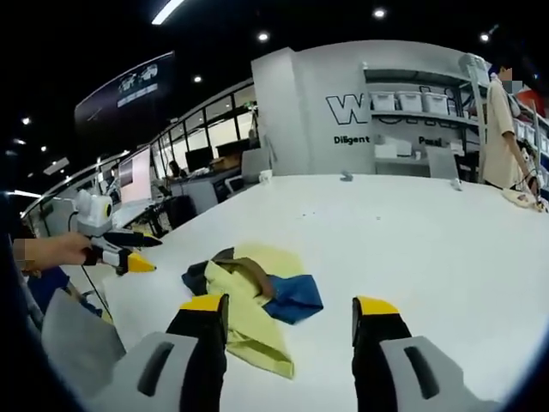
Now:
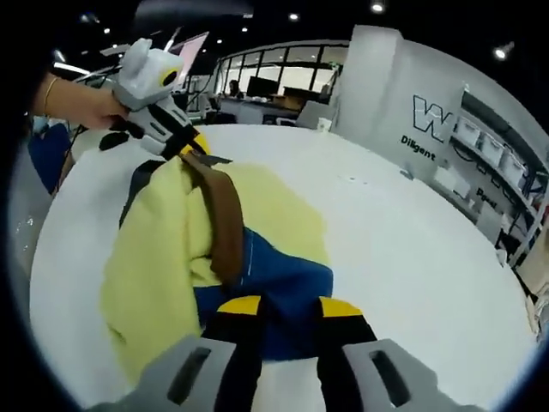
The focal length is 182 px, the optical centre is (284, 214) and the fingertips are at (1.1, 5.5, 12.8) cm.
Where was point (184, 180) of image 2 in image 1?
[225, 270]
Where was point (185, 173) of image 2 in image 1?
[222, 267]
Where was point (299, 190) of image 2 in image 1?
[275, 243]
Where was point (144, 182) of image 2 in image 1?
[202, 279]
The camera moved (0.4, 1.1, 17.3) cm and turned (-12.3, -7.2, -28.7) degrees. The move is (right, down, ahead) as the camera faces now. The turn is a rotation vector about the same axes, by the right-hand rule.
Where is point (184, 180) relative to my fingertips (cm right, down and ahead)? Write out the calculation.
Match in image 1: (225, 270)
Lens distortion: significant, but it mostly cancels in the depth
Corrected for the turn = (225, 270) rotated by (12.3, 7.2, 28.7) degrees = (241, 202)
Disparity in x = 241 - 184 = 57 px
Pixels from centre = 241 - 284 = -43 px
Depth = (focal length · move right - pixels from centre · move ahead) / disparity = (182 · 0.4 - (-43) · 17.3) / 57 = (72.8 - (-743.9)) / 57 = 816.7 / 57 = 14.3 cm
Right of the camera ≈ -8.9 cm
Down from the camera ≈ -3.1 cm
From the fingertips = (right, down, depth) - fingertips = (-8.9, -3.1, 14.3) - (1.1, 5.5, 12.8) = (-10.0, -8.6, 1.5) cm
Between the fingers? no
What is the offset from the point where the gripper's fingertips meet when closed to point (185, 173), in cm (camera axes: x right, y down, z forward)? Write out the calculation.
Match in image 1: (222, 267)
Lens distortion: significant, but it mostly cancels in the depth
Corrected for the turn = (222, 267) rotated by (12.3, 7.2, 28.7) degrees = (240, 199)
Disparity in x = 240 - 185 = 55 px
Pixels from centre = 240 - 284 = -44 px
Depth = (focal length · move right - pixels from centre · move ahead) / disparity = (182 · 0.4 - (-44) · 17.3) / 55 = (72.8 - (-761.2)) / 55 = 834 / 55 = 15.2 cm
Right of the camera ≈ -9.4 cm
Down from the camera ≈ -3.9 cm
From the fingertips = (right, down, depth) - fingertips = (-9.4, -3.9, 15.2) - (1.1, 5.5, 12.8) = (-10.5, -9.4, 2.4) cm
Between the fingers? no
